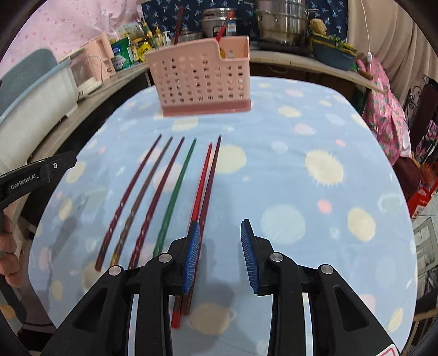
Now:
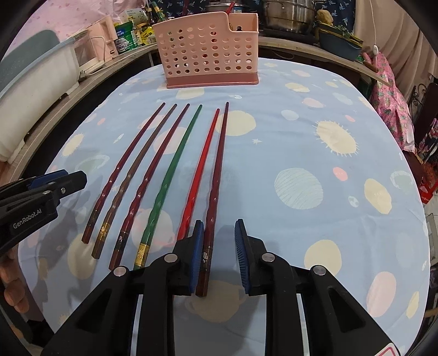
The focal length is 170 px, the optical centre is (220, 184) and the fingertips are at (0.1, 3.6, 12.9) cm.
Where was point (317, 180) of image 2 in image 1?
[301, 215]
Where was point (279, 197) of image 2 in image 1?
[264, 234]
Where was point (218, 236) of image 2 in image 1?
[210, 265]
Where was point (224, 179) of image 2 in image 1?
[216, 218]
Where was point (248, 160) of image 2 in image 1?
[238, 198]
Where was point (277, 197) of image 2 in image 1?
[263, 233]
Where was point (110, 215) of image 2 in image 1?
[119, 249]
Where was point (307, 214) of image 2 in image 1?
[288, 248]
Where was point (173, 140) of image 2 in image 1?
[170, 177]
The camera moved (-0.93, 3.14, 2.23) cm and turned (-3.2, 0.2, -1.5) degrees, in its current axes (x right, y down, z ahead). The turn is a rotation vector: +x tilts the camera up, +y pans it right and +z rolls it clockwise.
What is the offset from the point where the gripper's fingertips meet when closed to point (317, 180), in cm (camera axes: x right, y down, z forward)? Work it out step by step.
Match in image 1: (301, 215)
Lens distortion: too large to triangulate
Depth by eye ≈ 15.0 cm
Right of the camera ≈ 9.7 cm
Down from the camera ≈ -0.4 cm
From the fingertips = (right, down, depth) - fingertips = (9.7, -0.4, 15.0) - (0.1, 3.6, 12.9) = (9.6, -4.0, 2.1) cm
Between the fingers? no
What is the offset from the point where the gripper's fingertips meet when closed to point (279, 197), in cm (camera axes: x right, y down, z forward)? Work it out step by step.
Match in image 1: (264, 234)
Lens distortion: too large to triangulate
Depth by eye ≈ 14.5 cm
Right of the camera ≈ 5.3 cm
Down from the camera ≈ 1.2 cm
From the fingertips = (right, down, depth) - fingertips = (5.3, 1.2, 14.5) - (0.1, 3.6, 12.9) = (5.2, -2.4, 1.6) cm
Between the fingers? no
